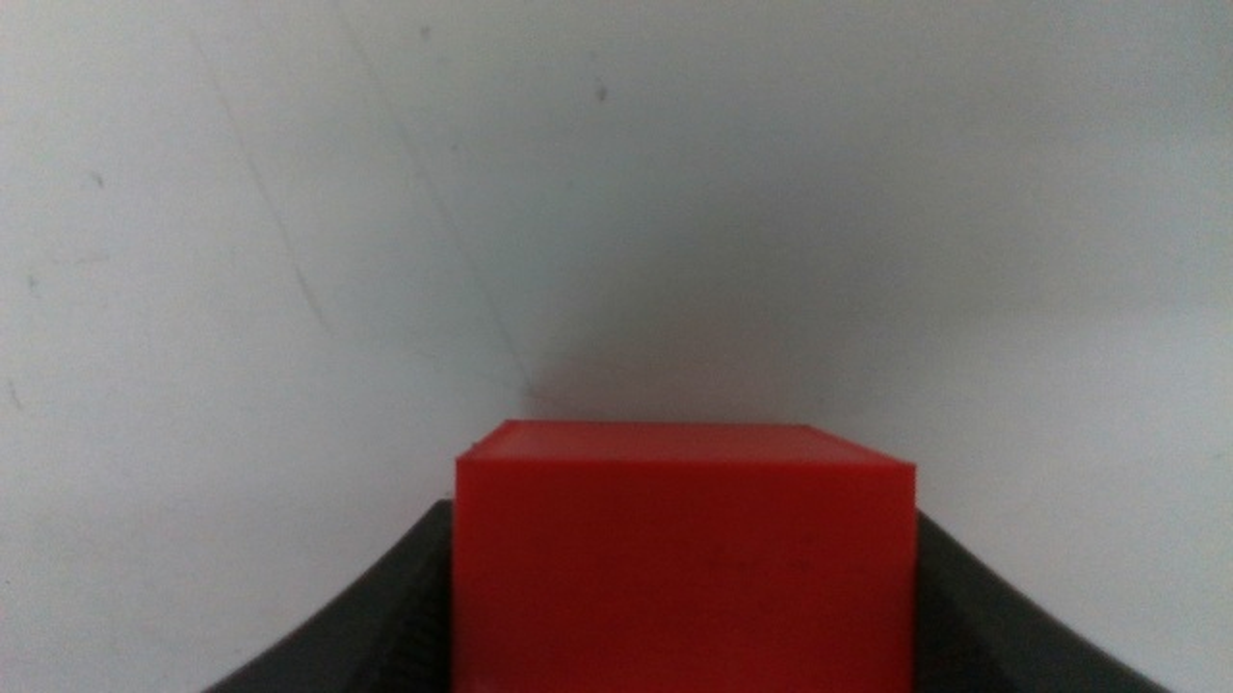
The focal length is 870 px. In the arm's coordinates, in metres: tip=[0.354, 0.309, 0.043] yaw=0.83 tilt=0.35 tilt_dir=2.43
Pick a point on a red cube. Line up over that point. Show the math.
Red cube: at (679, 561)
Where the gripper would land: (665, 576)
Error right in the image: about 0.001 m
Error up in the image: about 0.006 m
Image right, in the arm's axes = (cos(yaw), sin(yaw)) = (cos(0.83), sin(0.83)) = (0.675, 0.738)
Image up, in the arm's axes = (-sin(yaw), cos(yaw)) = (-0.738, 0.675)
Move = error right * image right + error up * image up = 0.001 * (0.675, 0.738) + 0.006 * (-0.738, 0.675) = (-0.004, 0.005) m
New position = tip + move = (0.354, 0.309) + (-0.004, 0.005) = (0.350, 0.314) m
Length of the move = sqrt((-0.004)^2 + 0.005^2) = 0.006 m
Lined up already (within 0.02 m)? 0.006 < 0.02, so yes
